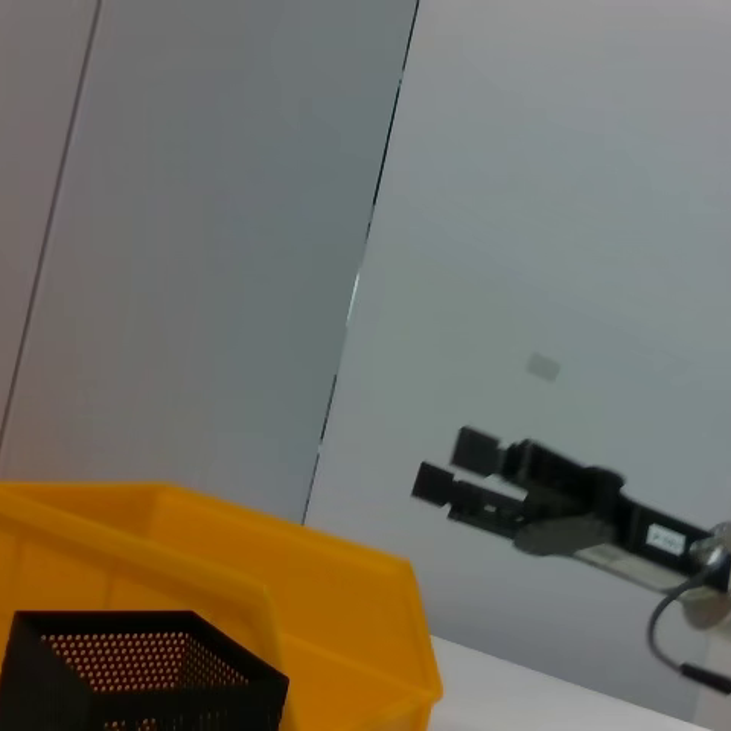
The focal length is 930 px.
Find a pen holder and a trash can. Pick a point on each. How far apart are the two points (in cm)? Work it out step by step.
Pen holder: pixel (134, 670), depth ≈ 35.0 cm
Trash can: pixel (226, 596), depth ≈ 38.6 cm
Difference in the image plane ≈ 3.3 cm
Depth difference = 38.6 - 35.0 = 3.6 cm
Straight-line distance = sqrt(difference in the image plane^2 + depth difference^2) = sqrt(3.3^2 + 3.6^2) = 4.9 cm
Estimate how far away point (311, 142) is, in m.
0.789
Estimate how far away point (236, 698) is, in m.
0.299
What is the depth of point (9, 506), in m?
0.458
